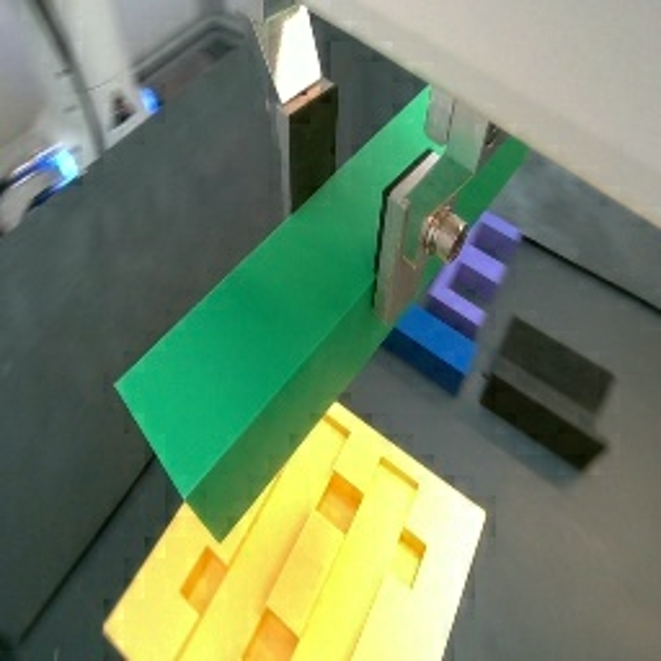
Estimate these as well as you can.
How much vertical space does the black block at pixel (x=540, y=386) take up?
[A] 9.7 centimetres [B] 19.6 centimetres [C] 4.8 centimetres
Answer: [C] 4.8 centimetres
